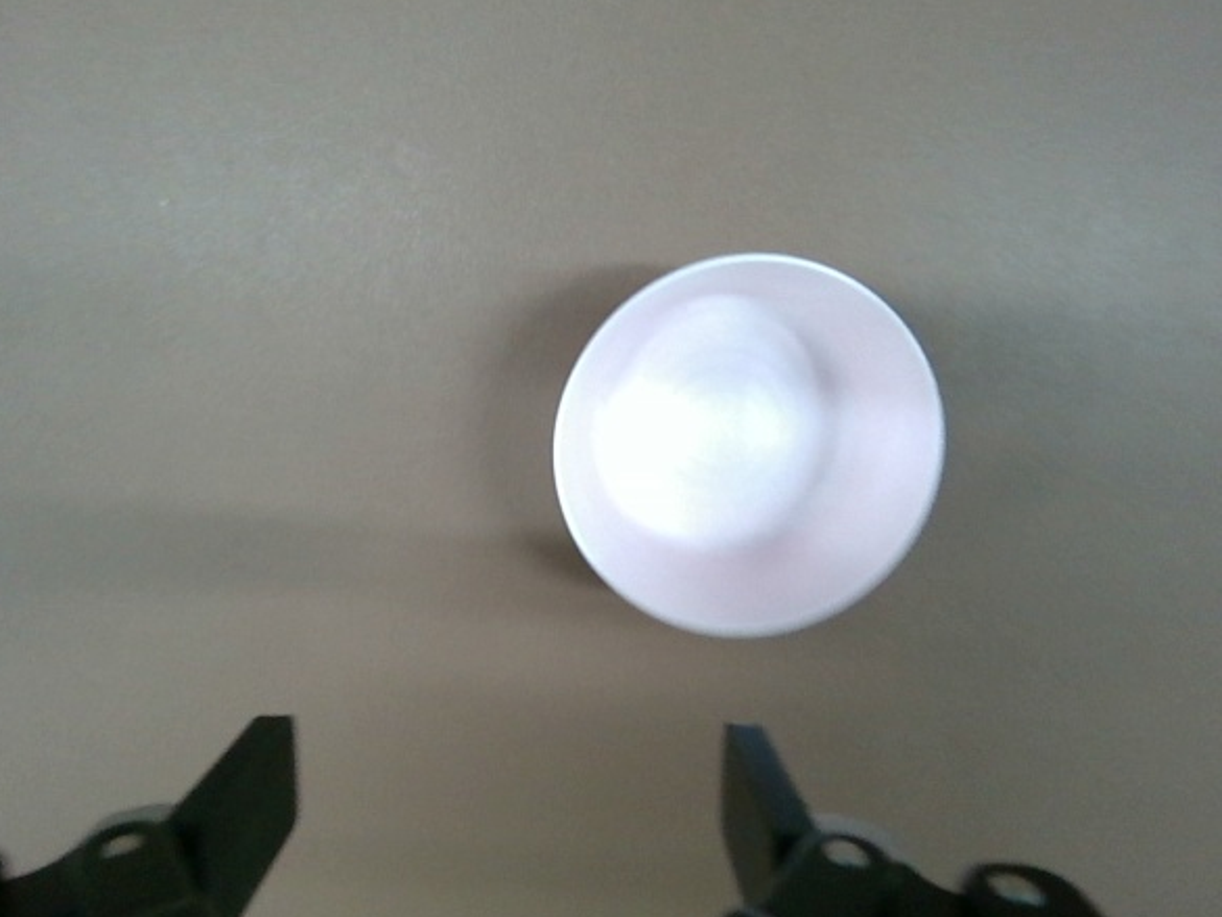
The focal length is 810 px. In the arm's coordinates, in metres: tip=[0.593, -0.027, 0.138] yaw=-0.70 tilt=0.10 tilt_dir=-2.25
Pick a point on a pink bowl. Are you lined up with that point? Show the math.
Pink bowl: pixel (750, 443)
Going straight down, the gripper lands at: (532, 557)
Gap right in the picture ≈ 0.082 m
Gap up in the picture ≈ 0.043 m
Picture right, in the arm's axes = (cos(yaw), sin(yaw)) = (cos(-0.70), sin(-0.70)) = (0.765, -0.644)
Picture up, in the arm's axes = (-sin(yaw), cos(yaw)) = (0.644, 0.765)
Move = gap right · picture right + gap up · picture up = 0.082 · (0.765, -0.644) + 0.043 · (0.644, 0.765) = (0.090, -0.020) m
Target = tip + move = (0.593, -0.027) + (0.090, -0.020) = (0.683, -0.047) m
Distance to move = √(0.090² + (-0.020)²) = 0.092 m
Lined up (within 0.02 m)? 0.092 ≥ 0.02, so no
